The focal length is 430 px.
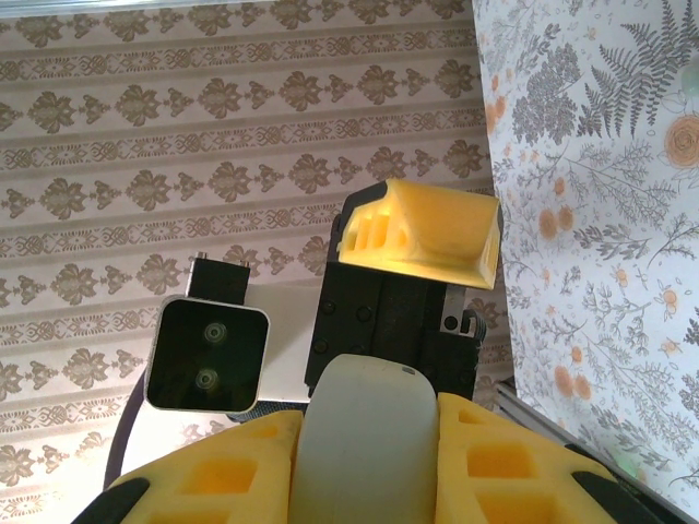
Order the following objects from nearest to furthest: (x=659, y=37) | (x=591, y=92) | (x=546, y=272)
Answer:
(x=659, y=37) → (x=591, y=92) → (x=546, y=272)

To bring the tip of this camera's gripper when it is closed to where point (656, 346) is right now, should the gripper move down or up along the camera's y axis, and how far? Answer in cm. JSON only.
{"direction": "down", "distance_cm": 4.2}

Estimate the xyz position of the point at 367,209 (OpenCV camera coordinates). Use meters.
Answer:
(0.005, -0.017, 0.141)

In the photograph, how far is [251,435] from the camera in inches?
3.00

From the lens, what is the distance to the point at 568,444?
0.543m

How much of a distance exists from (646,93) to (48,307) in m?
0.850

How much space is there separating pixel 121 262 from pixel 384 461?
0.747 m

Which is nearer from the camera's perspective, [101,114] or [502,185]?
[502,185]

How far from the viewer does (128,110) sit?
70.2 cm

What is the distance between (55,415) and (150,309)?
0.232 metres

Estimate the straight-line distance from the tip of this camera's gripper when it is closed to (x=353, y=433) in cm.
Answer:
2.2

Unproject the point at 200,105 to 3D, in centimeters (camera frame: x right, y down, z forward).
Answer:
(-25.7, -26.4, 71.5)

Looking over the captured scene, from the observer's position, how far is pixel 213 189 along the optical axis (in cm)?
72.0

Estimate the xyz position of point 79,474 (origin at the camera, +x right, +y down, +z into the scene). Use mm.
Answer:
(-457, 355, 703)

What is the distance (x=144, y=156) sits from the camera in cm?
70.7

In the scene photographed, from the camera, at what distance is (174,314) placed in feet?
0.515

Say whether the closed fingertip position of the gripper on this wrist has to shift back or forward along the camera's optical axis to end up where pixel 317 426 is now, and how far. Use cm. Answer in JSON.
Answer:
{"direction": "back", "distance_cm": 1.9}

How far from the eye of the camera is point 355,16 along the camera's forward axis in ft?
2.413

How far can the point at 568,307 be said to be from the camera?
518 millimetres

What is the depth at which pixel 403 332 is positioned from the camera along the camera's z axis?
0.577ft

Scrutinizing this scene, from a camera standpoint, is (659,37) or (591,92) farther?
(591,92)

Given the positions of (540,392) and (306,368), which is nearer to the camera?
(306,368)

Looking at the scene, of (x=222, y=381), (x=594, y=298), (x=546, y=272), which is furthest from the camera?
(x=546, y=272)

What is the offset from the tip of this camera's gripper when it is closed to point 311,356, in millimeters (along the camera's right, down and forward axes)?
(-18, 4, 83)

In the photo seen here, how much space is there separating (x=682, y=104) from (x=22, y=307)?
0.896m

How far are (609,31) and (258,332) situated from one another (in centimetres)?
43.4

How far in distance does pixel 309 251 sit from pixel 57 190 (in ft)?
1.391
